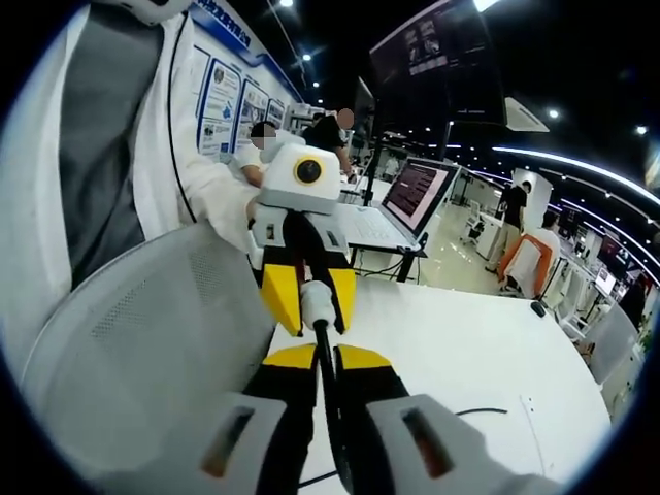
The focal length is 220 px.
The spot at (177,138) is less than 94mm from camera, true?

Nope.

The spot at (244,359) is how far from the camera? Tell me briefly.

313mm, roughly.

Is the spot at (392,197) more remote from the camera than the spot at (177,240)?

Yep.

Are the camera and the spot at (481,287) less than 1000mm apart?

Nope.

At what distance from the camera does the spot at (179,232) appear? Answer in a sentence.

That's 230mm.

